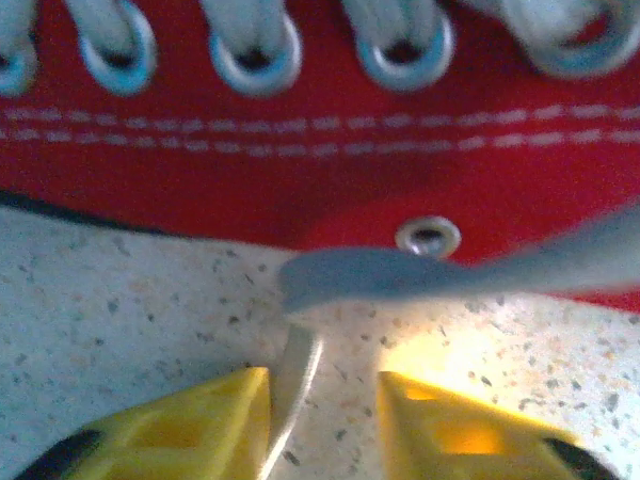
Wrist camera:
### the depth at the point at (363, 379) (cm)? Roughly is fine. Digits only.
10

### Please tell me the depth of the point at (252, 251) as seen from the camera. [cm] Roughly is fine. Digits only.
9

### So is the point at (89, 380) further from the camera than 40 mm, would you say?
Yes.

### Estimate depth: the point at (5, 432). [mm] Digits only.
93

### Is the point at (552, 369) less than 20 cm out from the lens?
Yes.

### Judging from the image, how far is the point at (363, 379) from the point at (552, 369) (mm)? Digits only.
45

